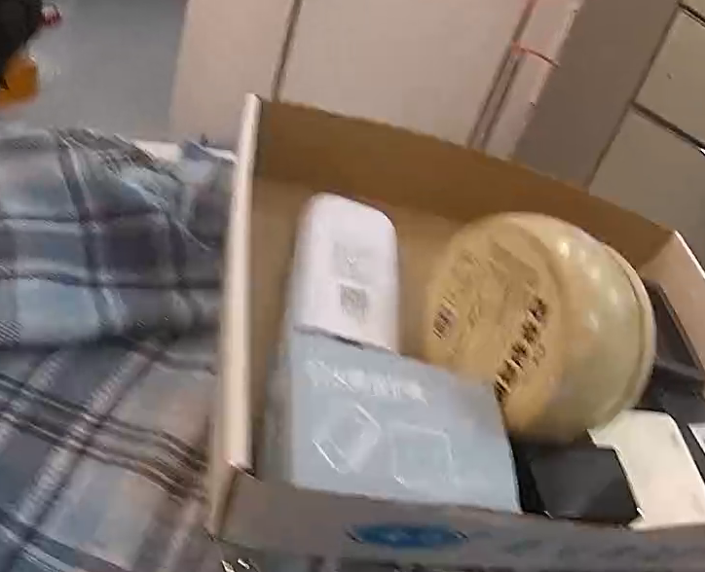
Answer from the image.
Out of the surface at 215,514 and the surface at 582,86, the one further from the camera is the surface at 582,86.
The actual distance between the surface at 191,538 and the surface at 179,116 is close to 64.4 in.
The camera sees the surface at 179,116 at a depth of 63.6 in.
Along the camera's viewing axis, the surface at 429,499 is 5.2 in out.
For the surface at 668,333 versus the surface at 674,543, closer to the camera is the surface at 674,543.
